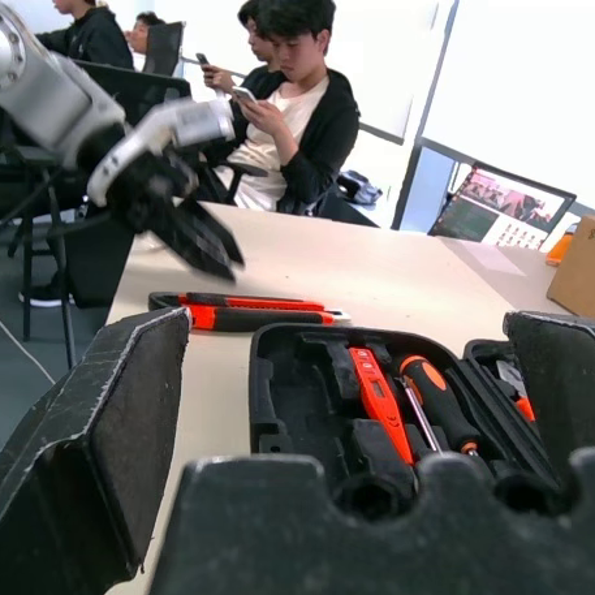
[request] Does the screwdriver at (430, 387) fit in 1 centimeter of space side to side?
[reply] No.
